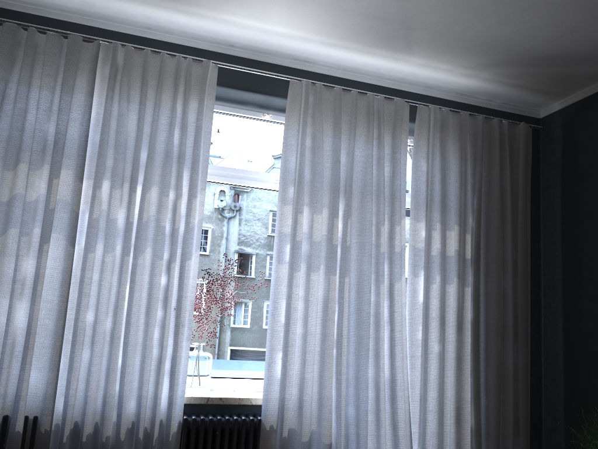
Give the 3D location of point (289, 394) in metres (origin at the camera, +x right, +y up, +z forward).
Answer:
(-0.05, -0.91, 2.92)

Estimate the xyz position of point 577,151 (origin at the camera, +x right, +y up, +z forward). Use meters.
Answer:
(1.94, 0.57, 3.61)

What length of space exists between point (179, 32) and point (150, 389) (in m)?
2.11

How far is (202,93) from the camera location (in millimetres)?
3003

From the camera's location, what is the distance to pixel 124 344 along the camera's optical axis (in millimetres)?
2705

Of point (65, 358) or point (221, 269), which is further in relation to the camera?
point (221, 269)

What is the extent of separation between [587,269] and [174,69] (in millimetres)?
2909

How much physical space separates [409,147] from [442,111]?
42 cm

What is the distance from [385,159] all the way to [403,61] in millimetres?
645

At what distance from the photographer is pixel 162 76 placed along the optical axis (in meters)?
2.95

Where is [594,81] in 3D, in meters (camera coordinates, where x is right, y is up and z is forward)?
(1.98, 1.01, 3.47)

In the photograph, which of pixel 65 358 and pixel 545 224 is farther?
pixel 545 224

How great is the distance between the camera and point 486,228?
351 centimetres

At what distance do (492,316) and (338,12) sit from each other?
83.7 inches

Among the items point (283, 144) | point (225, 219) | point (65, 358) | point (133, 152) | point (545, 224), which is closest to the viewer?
point (65, 358)

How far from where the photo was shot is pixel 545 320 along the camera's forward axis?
372cm

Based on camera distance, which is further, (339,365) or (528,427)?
(528,427)

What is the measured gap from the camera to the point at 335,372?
10.0 feet

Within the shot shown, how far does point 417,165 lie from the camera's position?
3419mm

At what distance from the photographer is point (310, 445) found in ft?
9.71

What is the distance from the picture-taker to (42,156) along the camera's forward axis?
277cm

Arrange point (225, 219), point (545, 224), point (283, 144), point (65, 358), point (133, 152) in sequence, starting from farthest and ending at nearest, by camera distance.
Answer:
point (545, 224)
point (225, 219)
point (283, 144)
point (133, 152)
point (65, 358)

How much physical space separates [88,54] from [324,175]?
1.53 m
